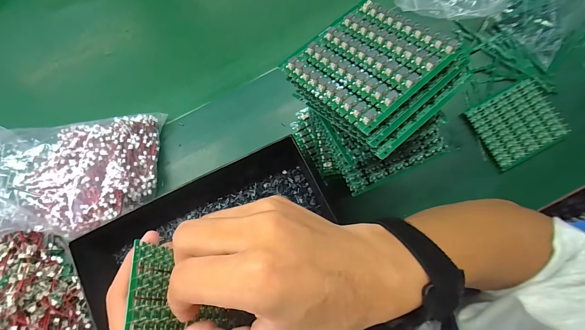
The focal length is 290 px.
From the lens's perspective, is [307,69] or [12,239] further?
[12,239]

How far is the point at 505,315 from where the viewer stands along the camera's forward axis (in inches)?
9.98

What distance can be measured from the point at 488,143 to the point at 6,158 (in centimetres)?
52.8

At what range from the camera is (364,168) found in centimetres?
25.4

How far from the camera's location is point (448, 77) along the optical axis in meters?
0.20

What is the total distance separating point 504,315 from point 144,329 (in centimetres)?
27.3

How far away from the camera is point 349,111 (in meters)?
0.18

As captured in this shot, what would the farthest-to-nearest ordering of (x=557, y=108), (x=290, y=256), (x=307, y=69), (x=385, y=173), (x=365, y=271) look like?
1. (x=557, y=108)
2. (x=385, y=173)
3. (x=307, y=69)
4. (x=365, y=271)
5. (x=290, y=256)

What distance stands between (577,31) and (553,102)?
104 mm

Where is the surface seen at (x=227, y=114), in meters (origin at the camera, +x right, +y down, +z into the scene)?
(-0.086, -0.066, 0.379)

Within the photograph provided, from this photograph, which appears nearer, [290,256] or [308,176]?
[290,256]

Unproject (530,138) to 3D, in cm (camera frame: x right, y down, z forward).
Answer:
(27.4, -3.1, 36.7)

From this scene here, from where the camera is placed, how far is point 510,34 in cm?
38.9

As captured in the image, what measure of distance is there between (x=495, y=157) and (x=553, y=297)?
179mm

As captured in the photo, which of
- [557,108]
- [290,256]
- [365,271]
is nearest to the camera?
[290,256]

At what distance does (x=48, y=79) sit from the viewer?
569 mm

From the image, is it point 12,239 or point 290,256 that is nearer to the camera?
point 290,256

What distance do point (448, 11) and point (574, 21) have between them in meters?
0.14

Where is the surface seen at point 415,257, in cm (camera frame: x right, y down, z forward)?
(7.2, 5.5, 18.0)

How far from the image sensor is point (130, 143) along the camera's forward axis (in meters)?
0.33

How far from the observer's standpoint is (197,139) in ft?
1.21

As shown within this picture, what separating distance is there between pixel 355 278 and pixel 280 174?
180mm

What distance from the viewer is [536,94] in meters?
0.37
